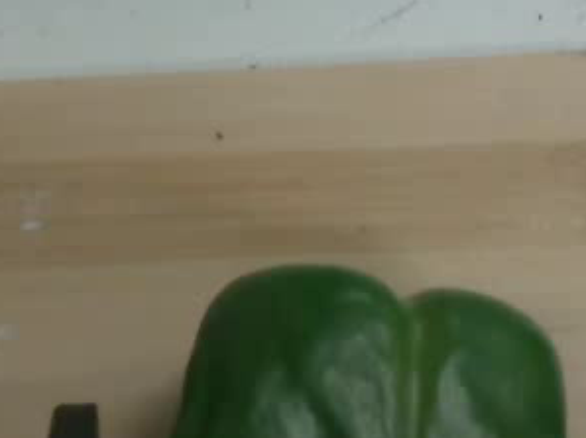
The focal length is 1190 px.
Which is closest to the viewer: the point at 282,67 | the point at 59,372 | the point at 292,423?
the point at 292,423

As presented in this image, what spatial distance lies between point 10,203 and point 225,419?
3.71 inches

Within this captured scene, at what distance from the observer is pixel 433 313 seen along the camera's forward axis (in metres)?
0.191

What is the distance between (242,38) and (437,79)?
0.045 metres

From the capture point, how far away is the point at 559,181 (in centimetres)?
26.1

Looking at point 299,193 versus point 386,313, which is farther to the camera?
point 299,193

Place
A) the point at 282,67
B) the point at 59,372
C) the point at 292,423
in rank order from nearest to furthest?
the point at 292,423, the point at 59,372, the point at 282,67

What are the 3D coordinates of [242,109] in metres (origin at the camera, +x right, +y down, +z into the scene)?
(-0.011, -0.024, 0.262)

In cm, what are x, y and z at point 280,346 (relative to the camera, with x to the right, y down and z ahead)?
(-0.2, 2.0, 18.2)

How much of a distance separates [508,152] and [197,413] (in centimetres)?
11.0

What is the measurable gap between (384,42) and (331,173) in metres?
0.036

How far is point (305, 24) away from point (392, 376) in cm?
11.6

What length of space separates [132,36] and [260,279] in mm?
96

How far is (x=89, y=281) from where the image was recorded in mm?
245

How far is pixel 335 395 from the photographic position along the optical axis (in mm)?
178

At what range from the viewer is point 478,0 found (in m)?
0.280

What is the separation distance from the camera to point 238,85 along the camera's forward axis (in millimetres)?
264

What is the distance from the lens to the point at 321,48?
0.271 m

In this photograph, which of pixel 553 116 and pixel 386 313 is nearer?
pixel 386 313

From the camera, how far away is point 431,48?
0.274m

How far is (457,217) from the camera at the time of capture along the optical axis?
0.843ft

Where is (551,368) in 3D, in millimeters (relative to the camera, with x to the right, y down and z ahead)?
(40, 23, 192)

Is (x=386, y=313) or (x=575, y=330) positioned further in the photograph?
(x=575, y=330)
